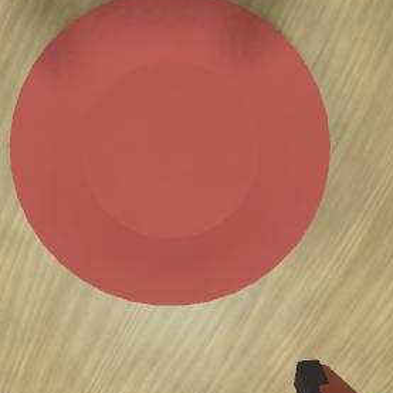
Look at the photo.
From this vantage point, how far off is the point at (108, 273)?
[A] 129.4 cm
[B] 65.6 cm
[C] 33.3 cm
C
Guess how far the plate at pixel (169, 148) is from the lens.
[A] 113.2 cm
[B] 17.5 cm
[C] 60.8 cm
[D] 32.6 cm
D
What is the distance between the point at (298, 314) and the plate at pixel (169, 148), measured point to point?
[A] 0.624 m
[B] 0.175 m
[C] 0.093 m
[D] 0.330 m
B
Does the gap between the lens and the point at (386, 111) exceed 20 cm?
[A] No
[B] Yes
B
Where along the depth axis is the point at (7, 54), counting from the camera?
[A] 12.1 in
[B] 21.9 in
A
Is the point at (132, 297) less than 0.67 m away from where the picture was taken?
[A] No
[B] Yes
B
